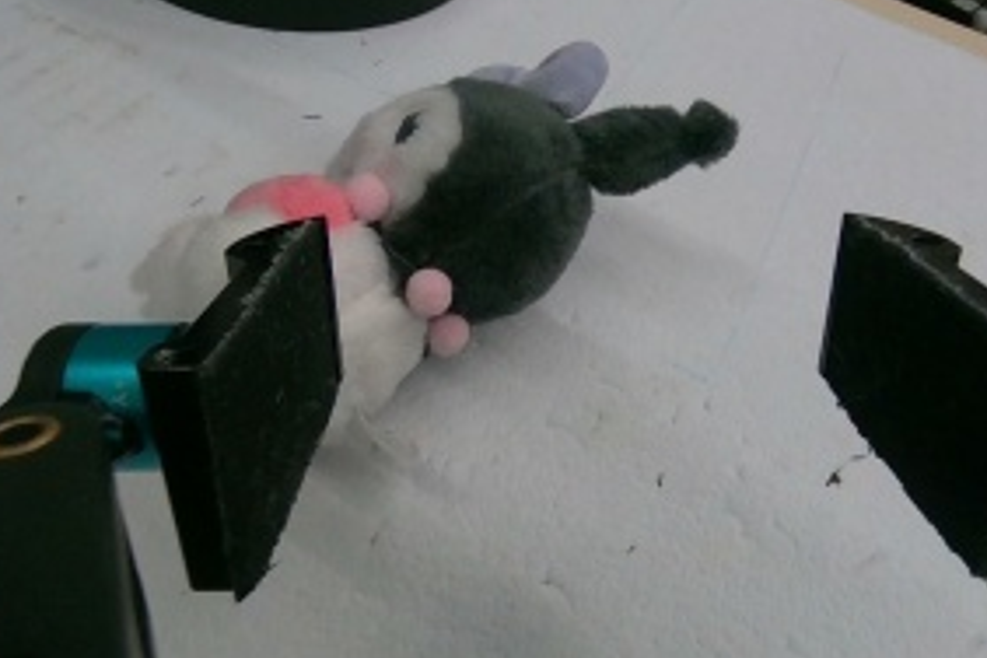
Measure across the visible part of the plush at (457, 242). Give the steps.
Real size ~ 5.3 cm
Edge pixels: (380, 111), (500, 316)
Size in the image = sqrt((500 - 380)**2 + (316 - 111)**2) = 238 px
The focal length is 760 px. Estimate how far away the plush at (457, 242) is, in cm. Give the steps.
Depth = focal length * real size / size in the image = 760 * 5.3 / 238 = 16.9 cm
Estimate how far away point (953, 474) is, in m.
0.084
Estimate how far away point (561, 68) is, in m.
0.181
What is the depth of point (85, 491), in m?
0.061
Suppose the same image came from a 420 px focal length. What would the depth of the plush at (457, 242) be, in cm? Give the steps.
Depth = focal length * real size / size in the image = 420 * 5.3 / 238 = 9.4 cm
